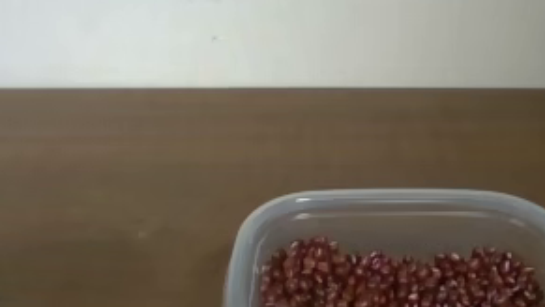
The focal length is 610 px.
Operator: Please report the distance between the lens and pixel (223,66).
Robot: 0.628 m
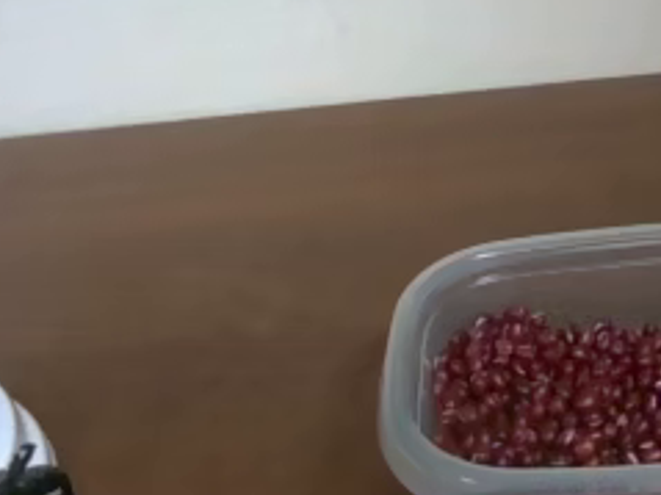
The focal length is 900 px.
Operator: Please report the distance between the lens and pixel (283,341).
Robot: 0.420 m
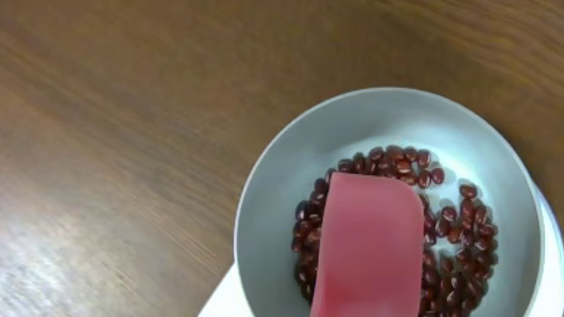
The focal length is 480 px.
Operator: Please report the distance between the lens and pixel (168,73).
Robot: 0.340 m
